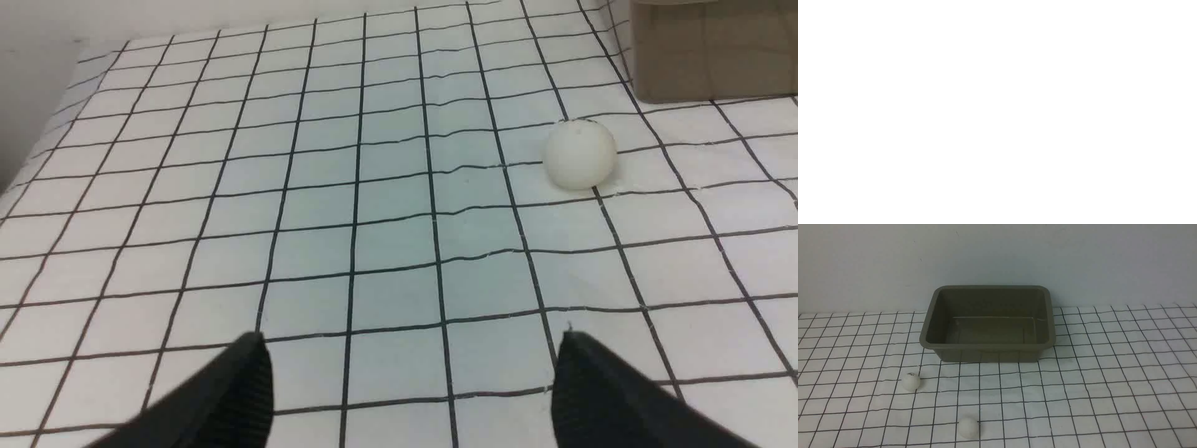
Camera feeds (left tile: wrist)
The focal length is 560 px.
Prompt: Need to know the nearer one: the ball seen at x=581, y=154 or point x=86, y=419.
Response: Looks like point x=86, y=419.

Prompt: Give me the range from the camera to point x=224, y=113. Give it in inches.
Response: Approximately 17.6 in.

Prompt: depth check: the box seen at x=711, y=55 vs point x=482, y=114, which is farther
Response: Point x=482, y=114 is the farther one.

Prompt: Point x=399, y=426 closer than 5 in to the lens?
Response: No.

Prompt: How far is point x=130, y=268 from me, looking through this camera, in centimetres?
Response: I'd say 33.6 cm.

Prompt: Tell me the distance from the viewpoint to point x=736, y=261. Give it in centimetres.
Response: Looks like 28.6 cm.

